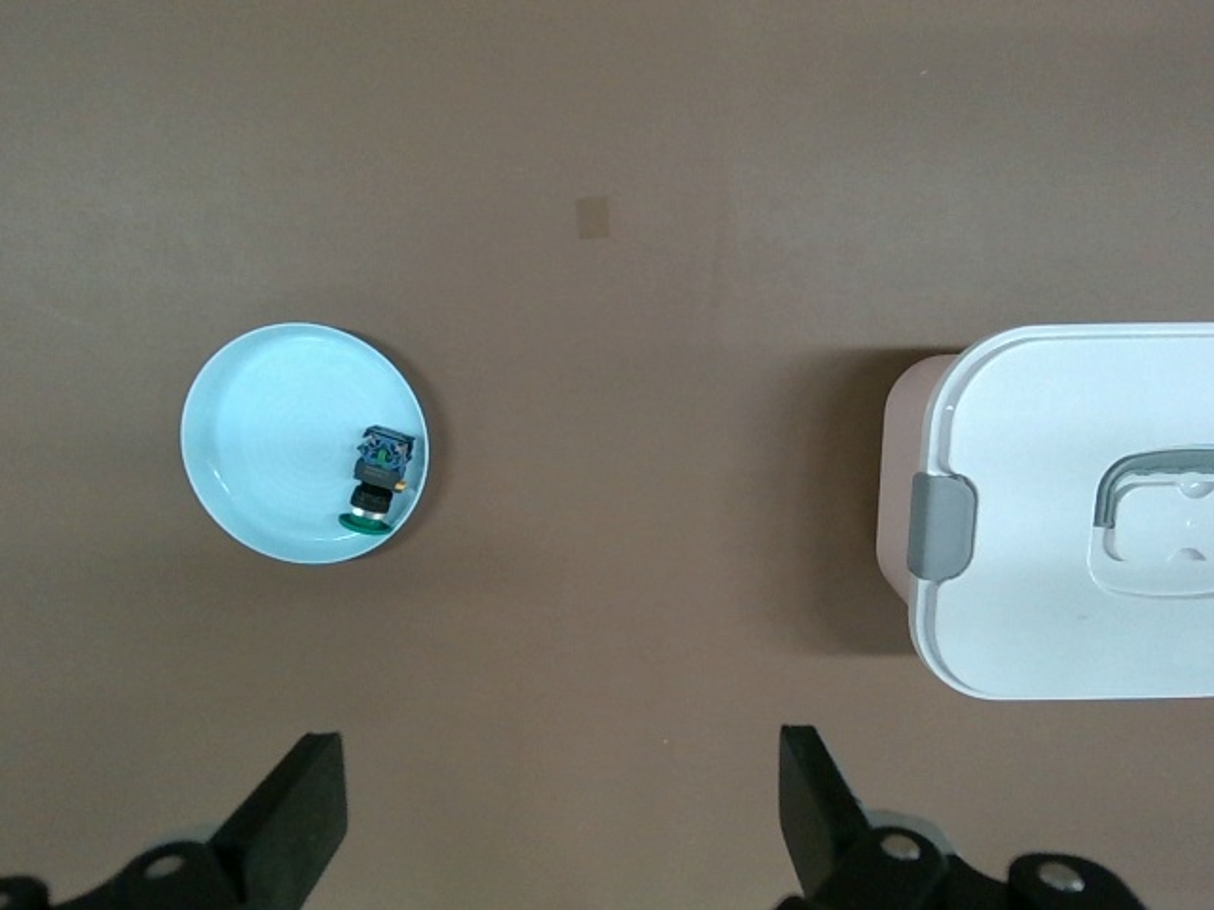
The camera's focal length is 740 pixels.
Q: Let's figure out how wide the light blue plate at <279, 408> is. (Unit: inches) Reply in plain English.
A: Edge to edge, the light blue plate at <279, 408> spans 7.3 in.
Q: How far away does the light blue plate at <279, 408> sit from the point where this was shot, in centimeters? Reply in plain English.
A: From the lens, the light blue plate at <279, 408> is about 56.3 cm away.
